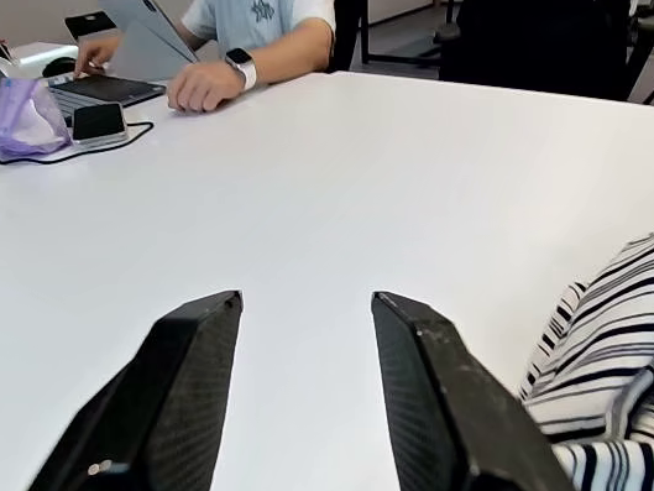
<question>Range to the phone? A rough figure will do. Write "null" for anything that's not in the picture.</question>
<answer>0.61 m.</answer>
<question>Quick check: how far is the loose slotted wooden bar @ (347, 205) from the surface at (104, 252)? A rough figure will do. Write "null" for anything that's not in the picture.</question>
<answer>null</answer>
